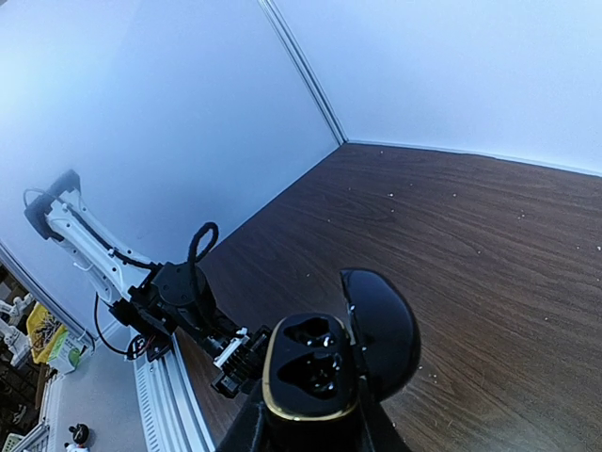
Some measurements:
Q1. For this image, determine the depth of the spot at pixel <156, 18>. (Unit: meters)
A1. about 0.663 m

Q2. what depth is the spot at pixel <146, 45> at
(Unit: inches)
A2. about 26.5 in

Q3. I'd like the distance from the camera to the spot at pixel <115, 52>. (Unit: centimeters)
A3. about 63.8 cm

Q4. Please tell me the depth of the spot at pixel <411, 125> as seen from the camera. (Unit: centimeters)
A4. about 73.6 cm

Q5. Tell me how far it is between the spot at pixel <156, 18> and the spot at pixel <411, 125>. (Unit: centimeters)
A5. about 72.8 cm

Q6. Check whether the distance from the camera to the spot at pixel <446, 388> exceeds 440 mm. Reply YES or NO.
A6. NO

